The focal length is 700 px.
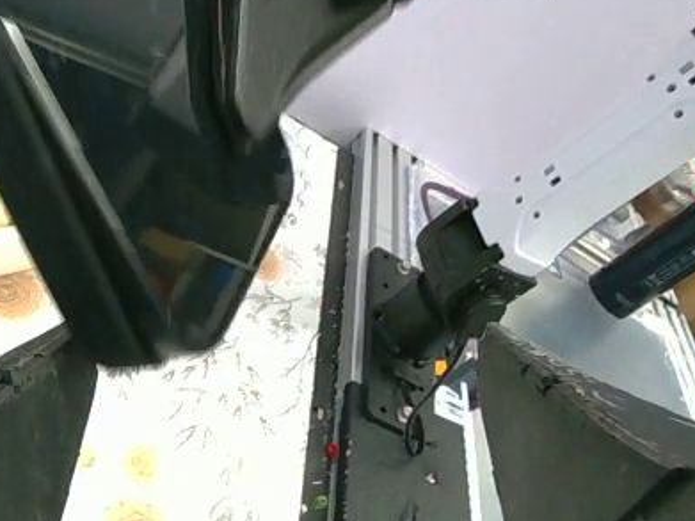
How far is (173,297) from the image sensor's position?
12.1cm

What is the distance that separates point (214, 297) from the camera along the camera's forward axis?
130 millimetres

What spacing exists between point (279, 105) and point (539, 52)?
70.8 centimetres

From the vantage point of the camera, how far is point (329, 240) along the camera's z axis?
674mm

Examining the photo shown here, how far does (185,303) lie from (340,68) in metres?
0.72

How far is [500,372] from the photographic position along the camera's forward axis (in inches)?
5.30

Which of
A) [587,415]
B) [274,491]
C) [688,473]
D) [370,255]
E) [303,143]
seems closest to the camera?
[688,473]

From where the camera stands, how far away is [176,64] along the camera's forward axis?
0.14 meters

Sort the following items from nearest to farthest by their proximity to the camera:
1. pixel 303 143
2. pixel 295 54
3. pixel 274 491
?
pixel 295 54
pixel 274 491
pixel 303 143

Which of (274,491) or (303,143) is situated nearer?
(274,491)

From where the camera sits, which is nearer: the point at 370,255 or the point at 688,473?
the point at 688,473

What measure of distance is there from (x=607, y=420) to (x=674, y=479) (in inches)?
0.78

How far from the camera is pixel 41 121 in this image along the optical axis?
0.308 ft

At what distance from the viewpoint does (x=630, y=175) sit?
18.74 inches

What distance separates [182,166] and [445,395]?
0.54 m

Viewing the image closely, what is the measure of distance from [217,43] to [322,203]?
0.56 meters

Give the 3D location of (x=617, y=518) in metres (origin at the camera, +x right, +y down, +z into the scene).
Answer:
(0.033, 0.031, 0.087)

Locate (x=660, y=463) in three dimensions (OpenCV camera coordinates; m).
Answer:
(0.035, 0.023, 0.081)

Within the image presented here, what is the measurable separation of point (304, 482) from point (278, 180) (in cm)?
38.3

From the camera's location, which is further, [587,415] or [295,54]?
[295,54]

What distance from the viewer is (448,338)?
1.952ft

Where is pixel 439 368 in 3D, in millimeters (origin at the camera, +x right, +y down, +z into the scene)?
(82, 97, 631)

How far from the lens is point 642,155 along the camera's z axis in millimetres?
466
